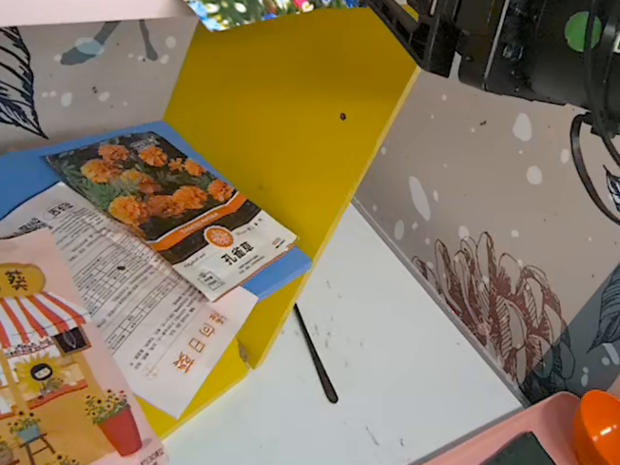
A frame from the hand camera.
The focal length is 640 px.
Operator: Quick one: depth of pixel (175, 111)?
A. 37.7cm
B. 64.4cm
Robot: B
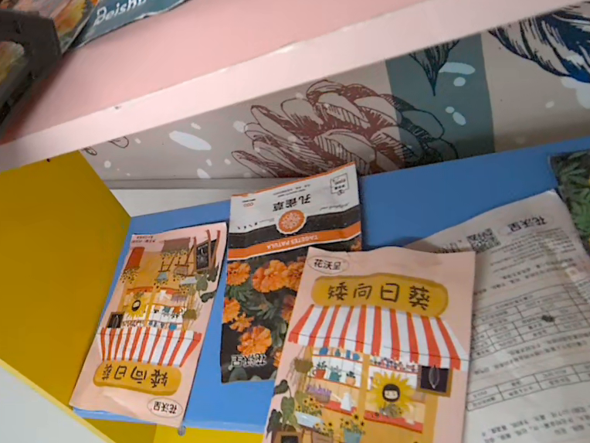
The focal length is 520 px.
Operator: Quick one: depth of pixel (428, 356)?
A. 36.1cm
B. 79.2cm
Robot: A
